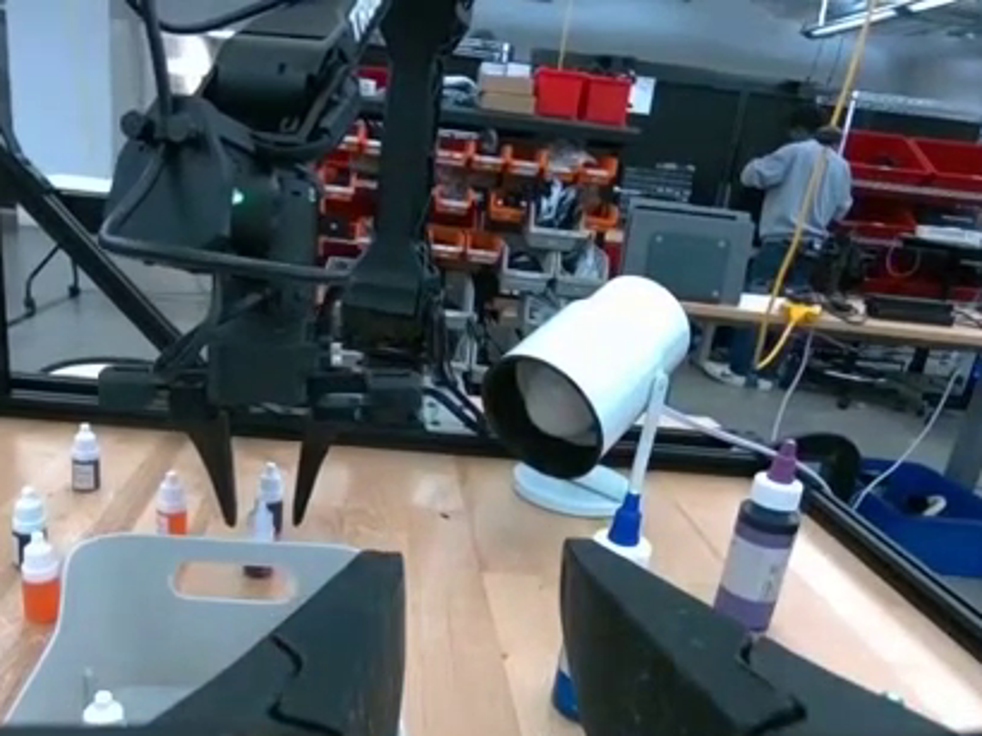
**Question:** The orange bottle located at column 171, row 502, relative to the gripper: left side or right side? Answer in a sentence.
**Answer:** Relative to my fingers, the orange bottle located at column 171, row 502 is on my left.

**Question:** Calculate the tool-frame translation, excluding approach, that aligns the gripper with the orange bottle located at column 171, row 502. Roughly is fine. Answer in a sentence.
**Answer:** To center the orange bottle located at column 171, row 502 on the tool axis, the gripper moves 0.16 m to the left and 0.16 m down.

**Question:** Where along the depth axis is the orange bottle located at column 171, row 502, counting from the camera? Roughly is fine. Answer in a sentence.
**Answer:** The depth of the orange bottle located at column 171, row 502 is 0.49 m.

